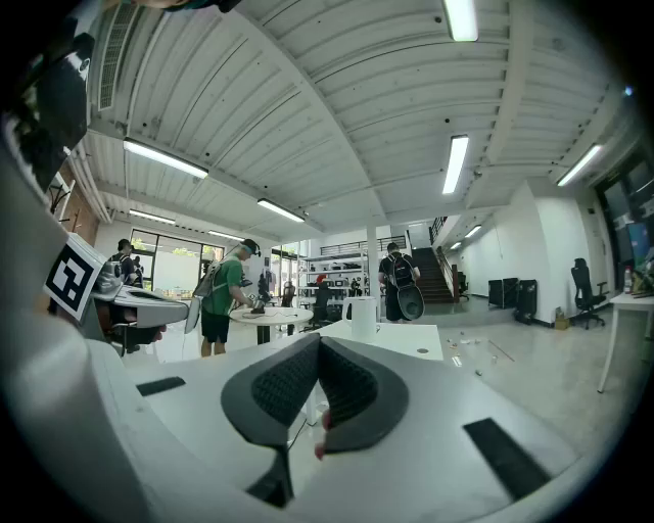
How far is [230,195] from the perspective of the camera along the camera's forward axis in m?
2.563

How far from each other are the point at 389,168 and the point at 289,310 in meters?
2.453

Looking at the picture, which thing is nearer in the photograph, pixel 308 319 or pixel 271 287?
pixel 308 319

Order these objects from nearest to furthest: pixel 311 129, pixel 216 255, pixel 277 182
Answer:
pixel 311 129
pixel 277 182
pixel 216 255

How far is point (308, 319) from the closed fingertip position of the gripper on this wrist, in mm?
1503

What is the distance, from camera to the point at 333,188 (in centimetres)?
257.9

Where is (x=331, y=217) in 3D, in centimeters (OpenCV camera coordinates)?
(13.6, -118.8, 373.7)

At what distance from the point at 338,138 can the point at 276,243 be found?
13.534 feet

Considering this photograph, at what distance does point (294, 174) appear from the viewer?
7.080 feet

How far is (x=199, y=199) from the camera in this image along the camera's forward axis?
8.271ft

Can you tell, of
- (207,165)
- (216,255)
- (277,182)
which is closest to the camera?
(207,165)

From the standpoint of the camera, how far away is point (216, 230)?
13.286 ft

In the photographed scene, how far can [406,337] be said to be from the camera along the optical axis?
0.806 meters

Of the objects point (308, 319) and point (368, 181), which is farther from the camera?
point (368, 181)

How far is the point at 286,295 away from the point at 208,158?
288.0 cm

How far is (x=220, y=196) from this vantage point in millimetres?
2543

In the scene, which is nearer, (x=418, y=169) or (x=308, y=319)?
(x=308, y=319)

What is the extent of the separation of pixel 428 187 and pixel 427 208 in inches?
32.62

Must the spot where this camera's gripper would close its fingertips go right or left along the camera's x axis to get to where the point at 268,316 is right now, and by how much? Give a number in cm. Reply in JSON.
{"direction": "left", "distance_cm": 57.5}

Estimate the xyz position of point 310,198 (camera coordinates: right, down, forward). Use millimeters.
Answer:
(-313, -1306, 2899)

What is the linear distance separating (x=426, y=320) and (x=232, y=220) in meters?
5.409

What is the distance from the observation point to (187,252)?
4.120 m

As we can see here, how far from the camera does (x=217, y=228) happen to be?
12.938ft

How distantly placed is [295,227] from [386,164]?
3.008 m

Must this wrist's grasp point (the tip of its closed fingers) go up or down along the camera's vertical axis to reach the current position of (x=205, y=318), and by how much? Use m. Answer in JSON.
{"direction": "down", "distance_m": 0.484}

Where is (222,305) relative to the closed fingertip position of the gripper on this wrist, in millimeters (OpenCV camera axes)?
(-1007, 348, 1220)

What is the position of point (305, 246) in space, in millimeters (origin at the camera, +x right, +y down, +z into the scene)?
(-754, -655, 5488)
